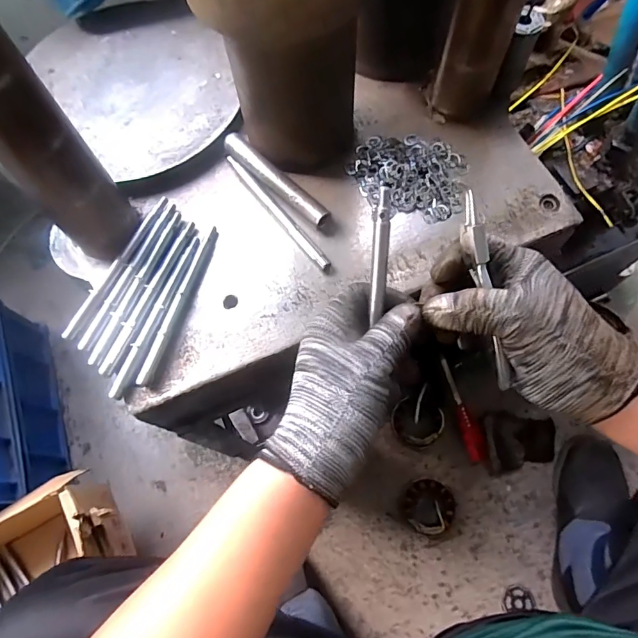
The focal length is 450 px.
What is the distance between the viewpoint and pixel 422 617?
687mm

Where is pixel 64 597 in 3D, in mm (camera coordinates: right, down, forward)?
(-171, 186, 299)

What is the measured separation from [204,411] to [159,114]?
31.8cm

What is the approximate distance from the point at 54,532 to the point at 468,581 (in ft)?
2.05

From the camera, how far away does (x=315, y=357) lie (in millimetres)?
290

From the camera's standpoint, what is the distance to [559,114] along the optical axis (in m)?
0.54

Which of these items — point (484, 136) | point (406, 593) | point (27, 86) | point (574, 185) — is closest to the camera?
point (27, 86)

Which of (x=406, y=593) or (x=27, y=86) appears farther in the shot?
(x=406, y=593)

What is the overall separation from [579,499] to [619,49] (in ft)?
1.95

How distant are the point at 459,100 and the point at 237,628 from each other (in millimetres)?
490

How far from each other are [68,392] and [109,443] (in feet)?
0.42

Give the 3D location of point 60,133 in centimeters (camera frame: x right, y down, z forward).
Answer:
(-19.2, -13.7, 33.1)

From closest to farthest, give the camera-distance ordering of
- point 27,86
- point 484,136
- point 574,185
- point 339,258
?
point 27,86 < point 339,258 < point 484,136 < point 574,185

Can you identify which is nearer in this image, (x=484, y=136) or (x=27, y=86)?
(x=27, y=86)

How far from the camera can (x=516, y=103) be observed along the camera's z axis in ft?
2.00

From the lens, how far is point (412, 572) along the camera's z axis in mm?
709

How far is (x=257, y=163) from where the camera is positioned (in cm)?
44.8

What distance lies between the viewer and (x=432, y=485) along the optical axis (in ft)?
2.36

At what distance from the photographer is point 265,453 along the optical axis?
0.917ft

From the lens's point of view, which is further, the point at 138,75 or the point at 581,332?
the point at 138,75

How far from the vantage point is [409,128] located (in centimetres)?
48.0

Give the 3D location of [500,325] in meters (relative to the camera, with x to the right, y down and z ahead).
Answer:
(0.111, 0.004, 0.273)

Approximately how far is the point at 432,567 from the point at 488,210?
22.53 inches
